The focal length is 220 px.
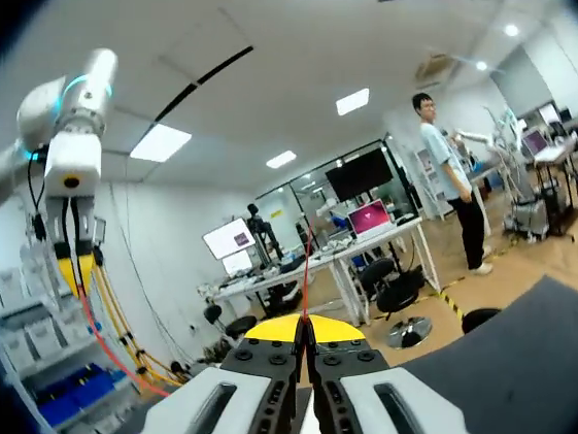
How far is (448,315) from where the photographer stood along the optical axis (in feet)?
3.937

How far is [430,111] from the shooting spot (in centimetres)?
141.0

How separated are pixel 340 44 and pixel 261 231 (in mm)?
2800

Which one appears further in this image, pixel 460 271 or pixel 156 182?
pixel 156 182

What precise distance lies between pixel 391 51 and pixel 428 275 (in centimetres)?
279.4

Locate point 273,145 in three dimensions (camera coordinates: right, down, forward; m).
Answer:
(-0.302, -1.332, 3.930)

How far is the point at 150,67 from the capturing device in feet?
3.659

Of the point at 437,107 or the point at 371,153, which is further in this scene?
the point at 437,107

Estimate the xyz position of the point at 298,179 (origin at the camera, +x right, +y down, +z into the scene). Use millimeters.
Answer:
(236, -967, 5616)

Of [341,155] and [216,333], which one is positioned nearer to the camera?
[216,333]

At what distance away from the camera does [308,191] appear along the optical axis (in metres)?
5.491

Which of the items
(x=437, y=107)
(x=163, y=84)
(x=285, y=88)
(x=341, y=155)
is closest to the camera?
(x=163, y=84)

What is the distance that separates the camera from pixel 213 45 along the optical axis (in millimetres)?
1246

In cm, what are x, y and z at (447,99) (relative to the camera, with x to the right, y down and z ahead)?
(348.2, -269.4, 336.7)

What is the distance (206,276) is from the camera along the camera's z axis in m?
3.263

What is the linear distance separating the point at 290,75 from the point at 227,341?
3.322m

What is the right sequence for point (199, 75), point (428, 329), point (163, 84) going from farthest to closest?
point (199, 75) > point (163, 84) > point (428, 329)

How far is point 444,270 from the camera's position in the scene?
1862mm

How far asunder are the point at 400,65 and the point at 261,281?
3440mm

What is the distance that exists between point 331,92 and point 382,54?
96.0 cm

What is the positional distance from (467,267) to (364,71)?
274.0cm

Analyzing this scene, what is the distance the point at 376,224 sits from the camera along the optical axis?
192.1 centimetres

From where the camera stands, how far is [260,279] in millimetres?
2057
